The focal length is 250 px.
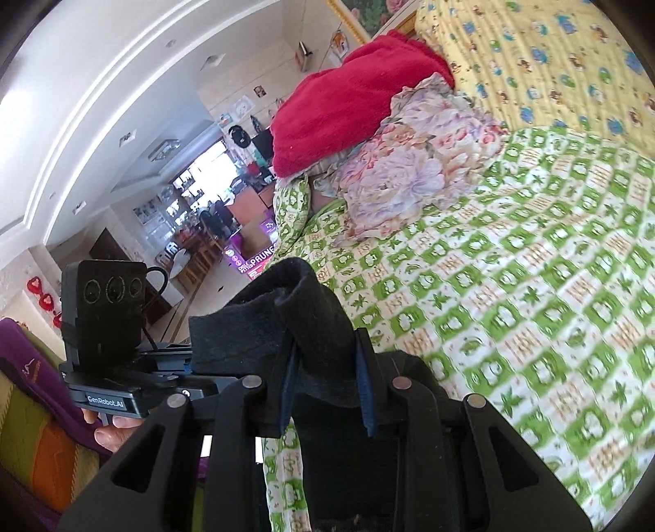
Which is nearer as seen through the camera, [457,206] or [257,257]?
[457,206]

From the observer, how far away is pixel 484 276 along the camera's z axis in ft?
0.90

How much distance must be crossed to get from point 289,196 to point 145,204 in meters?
4.90

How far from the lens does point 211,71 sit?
6.139ft

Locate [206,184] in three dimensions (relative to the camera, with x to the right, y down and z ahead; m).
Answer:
(-2.469, -1.764, 4.601)

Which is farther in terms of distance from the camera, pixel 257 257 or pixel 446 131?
pixel 257 257

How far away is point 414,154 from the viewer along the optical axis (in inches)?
17.98

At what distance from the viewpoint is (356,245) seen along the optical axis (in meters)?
0.51

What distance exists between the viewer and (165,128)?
245.2cm

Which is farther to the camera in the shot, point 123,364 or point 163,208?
point 163,208

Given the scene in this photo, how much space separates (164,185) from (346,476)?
5884mm

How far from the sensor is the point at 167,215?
443.7 centimetres

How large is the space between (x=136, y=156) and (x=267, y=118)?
193.3 cm

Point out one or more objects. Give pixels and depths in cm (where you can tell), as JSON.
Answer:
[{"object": "striped cushion", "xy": [37, 442]}, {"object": "pants", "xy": [303, 311], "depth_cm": 10.7}]

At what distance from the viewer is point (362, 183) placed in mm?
517

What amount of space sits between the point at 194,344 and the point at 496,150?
0.56 m

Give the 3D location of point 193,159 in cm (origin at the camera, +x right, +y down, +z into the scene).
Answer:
(-268.4, -224.0, 429.5)

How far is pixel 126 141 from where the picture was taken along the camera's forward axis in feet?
6.05
